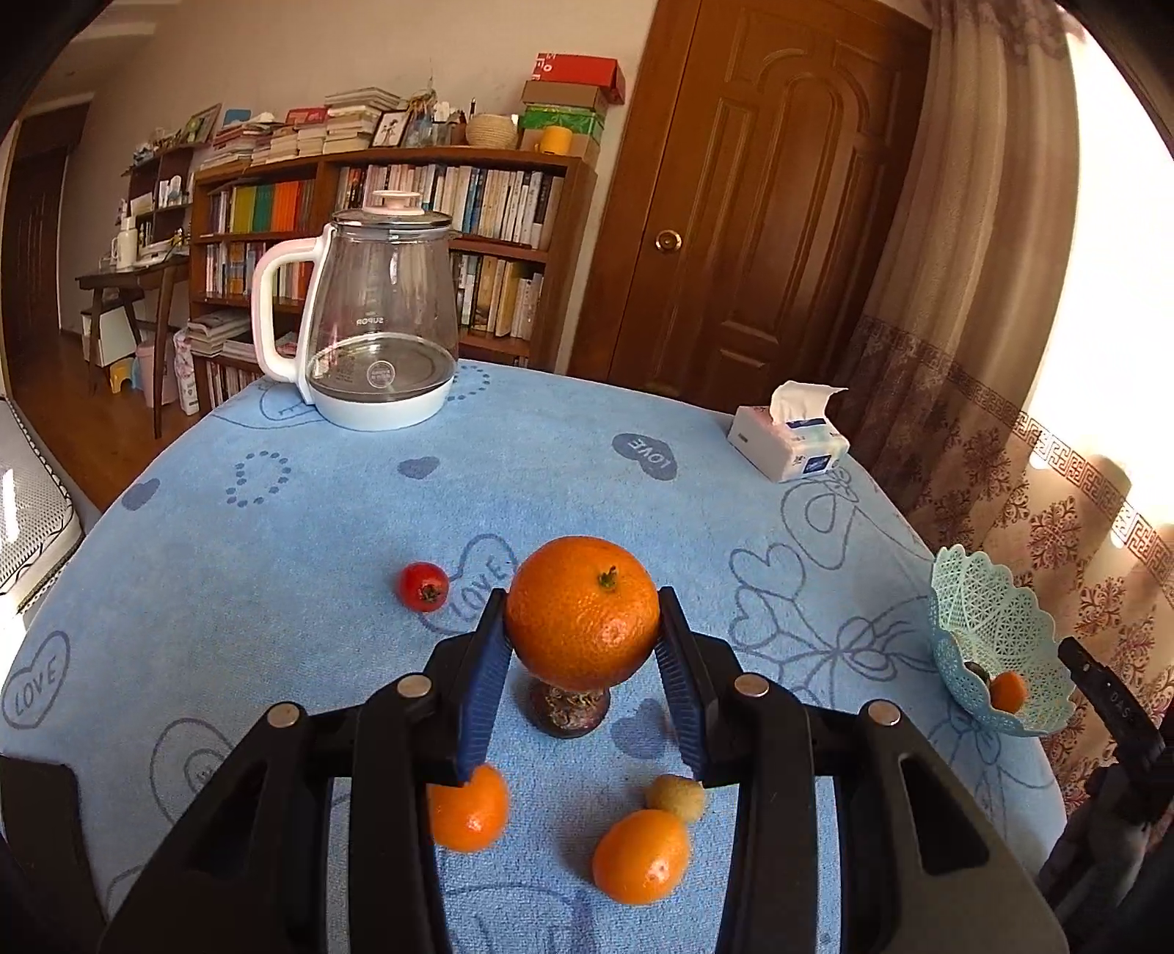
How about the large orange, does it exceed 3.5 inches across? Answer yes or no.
No.
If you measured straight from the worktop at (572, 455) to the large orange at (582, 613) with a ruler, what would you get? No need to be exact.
13 inches.
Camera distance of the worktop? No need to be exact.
16 inches.
